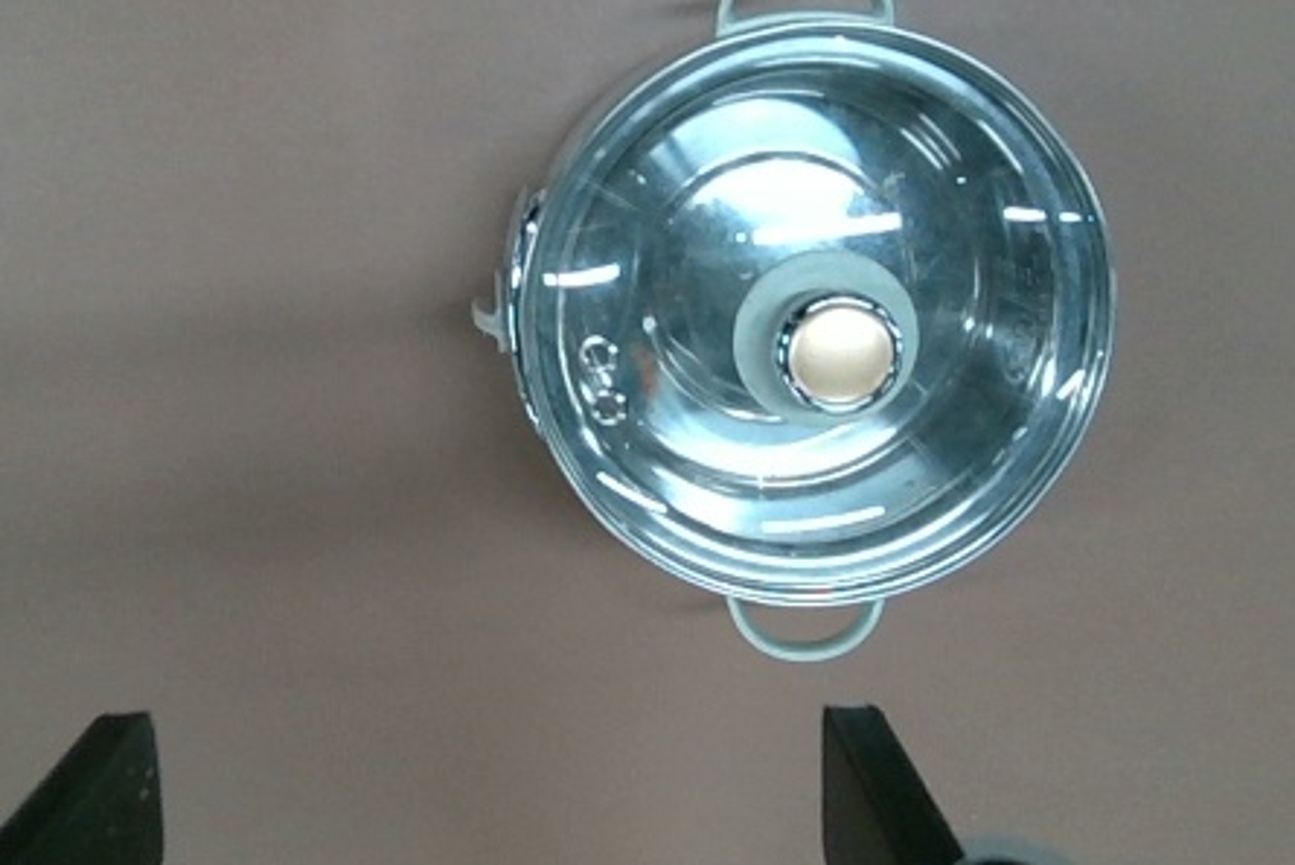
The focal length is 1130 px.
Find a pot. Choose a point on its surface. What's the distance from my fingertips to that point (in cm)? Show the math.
Where the fingertips would meet: at (491, 729), depth: about 16.4 cm
Pot: at (801, 316), depth: about 41.1 cm
Ahead = object depth - fingertip depth = 41.1 - 16.4 = 24.7 cm
Right of the fingertips: about 9.7 cm
Down from the fingertips: about -6.1 cm
Total distance = sqrt(ahead^2 + right^2 + down^2) = sqrt(24.7^2 + 9.7^2 + (-6.1)^2) = 27.2 cm
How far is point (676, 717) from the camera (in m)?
0.628
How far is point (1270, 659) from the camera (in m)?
0.611
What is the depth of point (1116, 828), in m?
0.630
